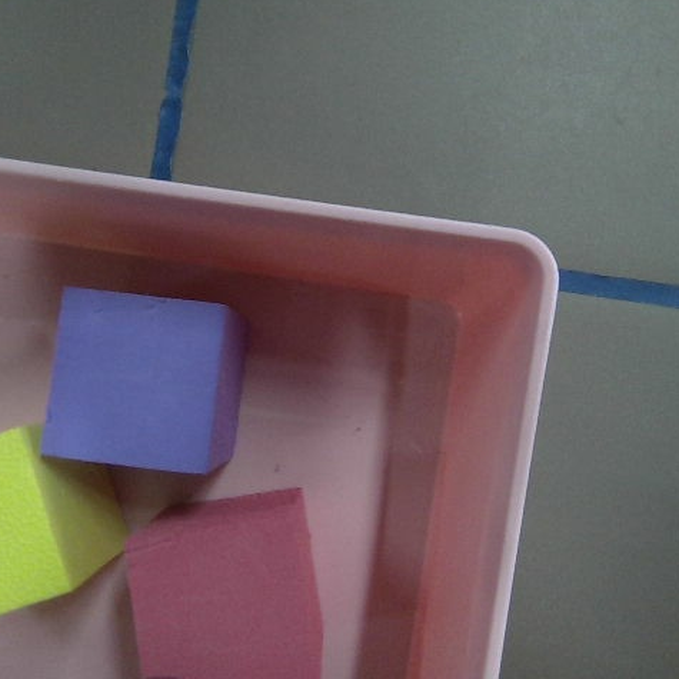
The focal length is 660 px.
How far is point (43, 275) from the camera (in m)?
0.302
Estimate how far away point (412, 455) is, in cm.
29.1
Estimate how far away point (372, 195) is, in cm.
29.9
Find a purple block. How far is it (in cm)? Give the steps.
Pixel: (146, 368)
Opposite edges: (135, 467), (156, 298)
Size in the image = √((156 − 135)² + (467 − 298)²) = 170 px
Actual size ≈ 6.1 cm
Depth = focal length × actual size ÷ size in the image = 660 × 6.1 ÷ 170 = 23.7 cm
